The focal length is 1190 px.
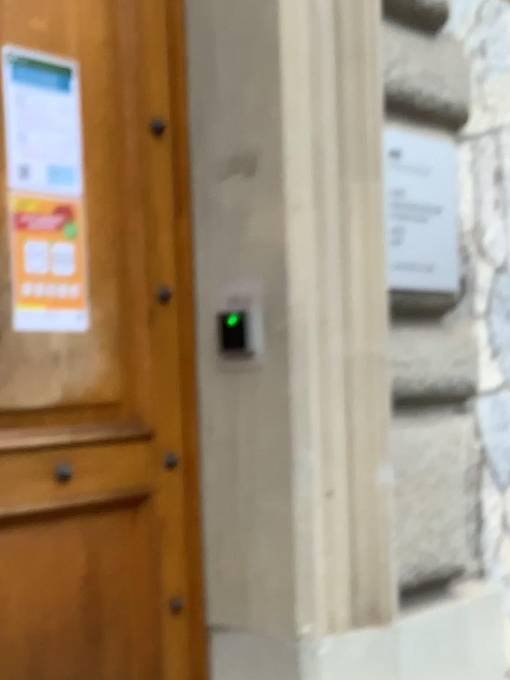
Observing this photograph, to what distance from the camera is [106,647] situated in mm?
2730

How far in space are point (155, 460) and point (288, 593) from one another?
451mm

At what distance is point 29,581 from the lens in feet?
8.41

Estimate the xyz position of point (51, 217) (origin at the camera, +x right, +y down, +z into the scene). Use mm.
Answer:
(-455, -274, 2669)

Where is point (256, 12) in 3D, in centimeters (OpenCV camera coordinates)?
(0, -76, 282)

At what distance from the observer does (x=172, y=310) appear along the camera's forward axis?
9.55ft

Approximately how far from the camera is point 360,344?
283 centimetres

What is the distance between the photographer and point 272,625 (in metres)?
2.78

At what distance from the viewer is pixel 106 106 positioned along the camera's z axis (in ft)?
9.25

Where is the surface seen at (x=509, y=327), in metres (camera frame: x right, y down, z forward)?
(0.79, -0.04, 3.74)

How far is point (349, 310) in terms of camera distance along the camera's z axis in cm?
282

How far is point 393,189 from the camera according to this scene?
10.1 ft

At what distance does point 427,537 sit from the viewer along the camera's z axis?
3.21 metres
